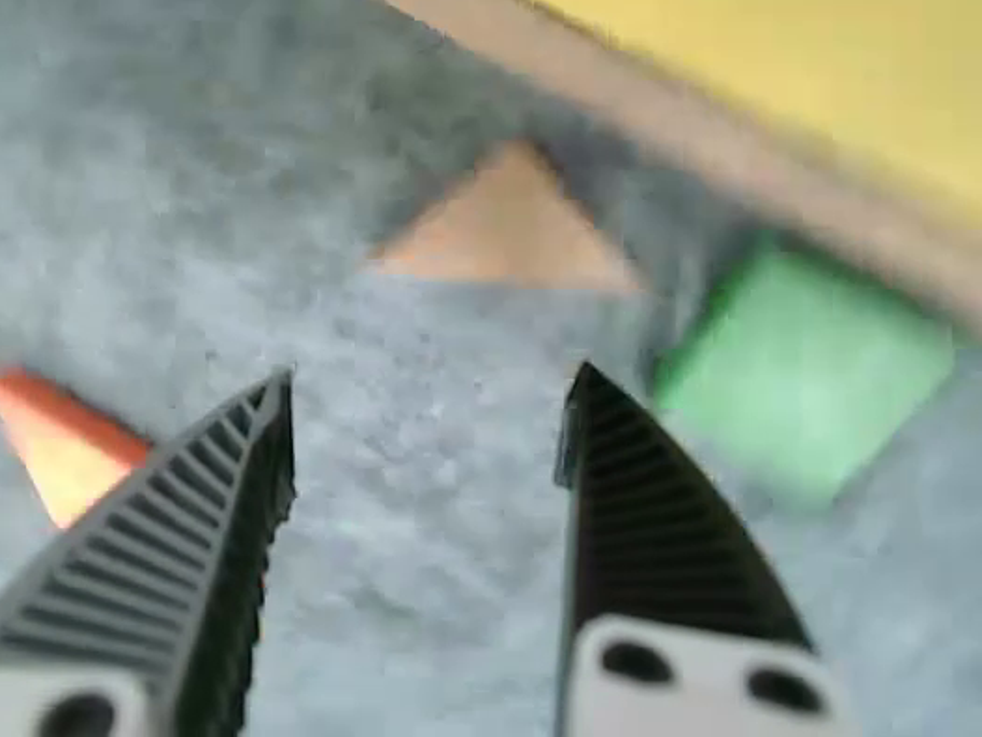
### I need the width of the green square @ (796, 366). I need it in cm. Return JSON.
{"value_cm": 3.7}

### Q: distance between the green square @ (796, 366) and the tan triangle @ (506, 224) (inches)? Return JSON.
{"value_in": 2.1}

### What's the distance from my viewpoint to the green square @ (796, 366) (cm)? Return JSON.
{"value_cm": 14.0}

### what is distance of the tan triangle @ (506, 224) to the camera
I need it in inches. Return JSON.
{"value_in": 5.7}

